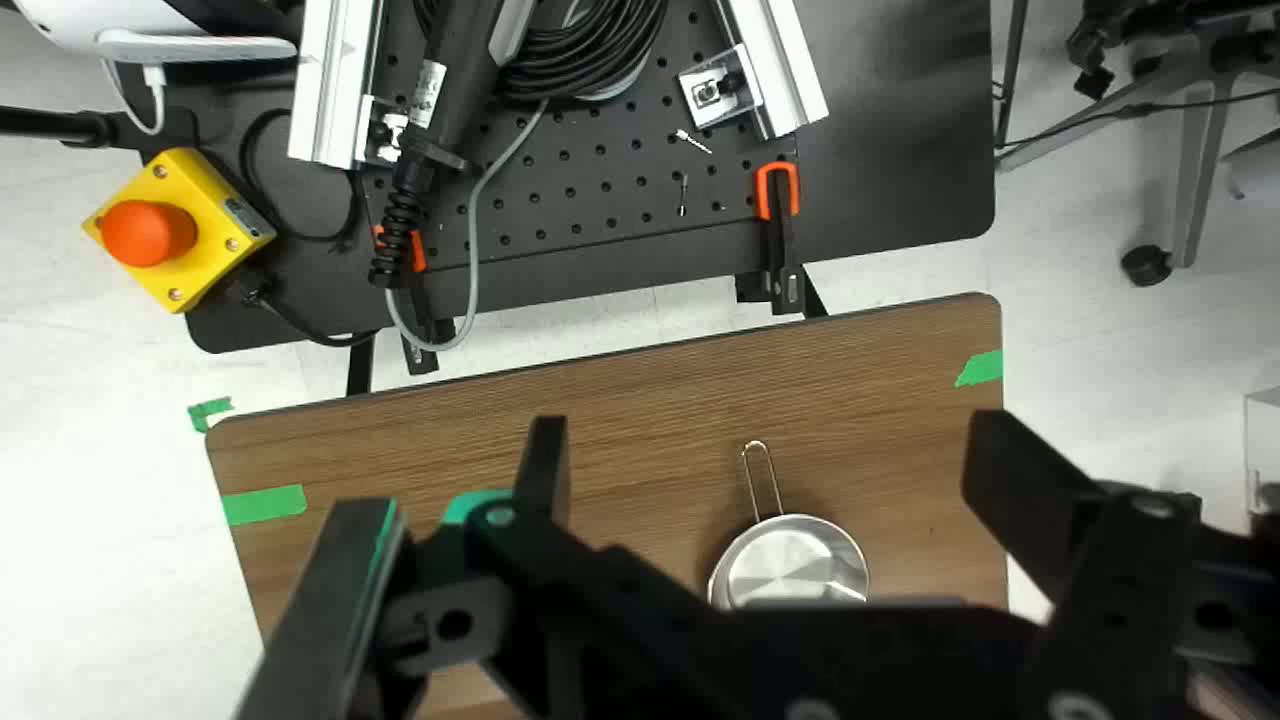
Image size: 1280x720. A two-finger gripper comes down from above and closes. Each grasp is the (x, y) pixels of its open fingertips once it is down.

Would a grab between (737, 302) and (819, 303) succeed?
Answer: Yes

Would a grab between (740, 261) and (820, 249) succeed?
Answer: Yes

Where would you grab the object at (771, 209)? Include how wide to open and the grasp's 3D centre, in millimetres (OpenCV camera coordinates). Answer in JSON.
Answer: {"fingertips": [[750, 240], [802, 238]], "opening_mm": 38, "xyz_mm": [95, -87, 520]}

